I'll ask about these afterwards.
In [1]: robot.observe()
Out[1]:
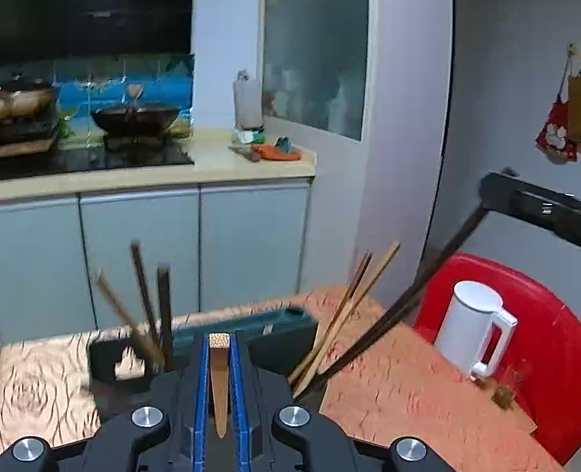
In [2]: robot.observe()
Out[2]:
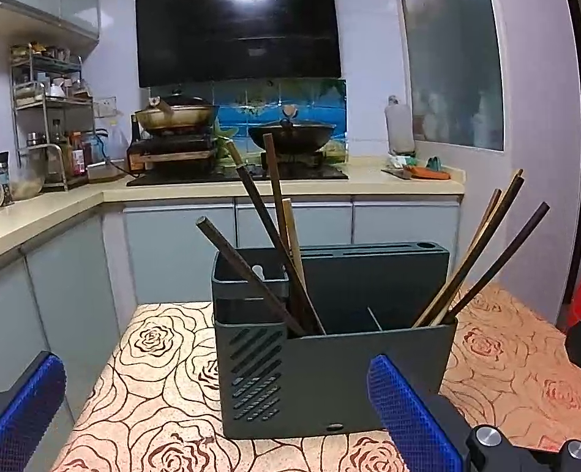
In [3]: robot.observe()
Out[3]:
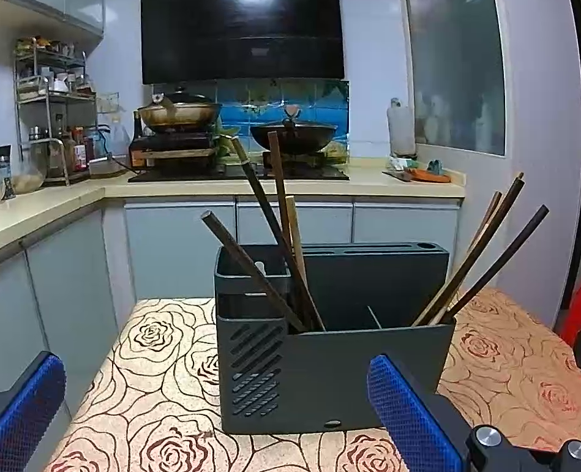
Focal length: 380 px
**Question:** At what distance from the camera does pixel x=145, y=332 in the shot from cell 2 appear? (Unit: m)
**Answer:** 0.495

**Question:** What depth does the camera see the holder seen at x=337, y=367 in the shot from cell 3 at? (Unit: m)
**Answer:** 0.303

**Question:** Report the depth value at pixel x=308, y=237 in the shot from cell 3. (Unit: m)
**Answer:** 1.194

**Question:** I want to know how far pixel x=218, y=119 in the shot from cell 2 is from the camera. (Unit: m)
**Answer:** 1.606

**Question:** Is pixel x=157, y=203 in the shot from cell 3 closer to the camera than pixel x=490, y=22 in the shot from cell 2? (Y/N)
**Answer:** N.

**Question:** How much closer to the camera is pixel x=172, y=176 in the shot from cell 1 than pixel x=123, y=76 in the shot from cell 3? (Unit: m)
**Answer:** 0.446

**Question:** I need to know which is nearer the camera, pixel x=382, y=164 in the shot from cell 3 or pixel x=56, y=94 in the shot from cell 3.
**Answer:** pixel x=56, y=94 in the shot from cell 3

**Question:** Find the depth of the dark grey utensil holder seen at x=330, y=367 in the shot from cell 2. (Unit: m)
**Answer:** 0.297

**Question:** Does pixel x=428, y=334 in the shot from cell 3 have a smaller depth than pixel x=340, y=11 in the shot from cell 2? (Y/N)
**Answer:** Y.

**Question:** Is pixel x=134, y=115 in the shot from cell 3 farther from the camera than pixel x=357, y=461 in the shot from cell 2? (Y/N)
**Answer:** Y.

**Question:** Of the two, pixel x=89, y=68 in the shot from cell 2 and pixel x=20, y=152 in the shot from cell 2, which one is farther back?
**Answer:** pixel x=89, y=68 in the shot from cell 2

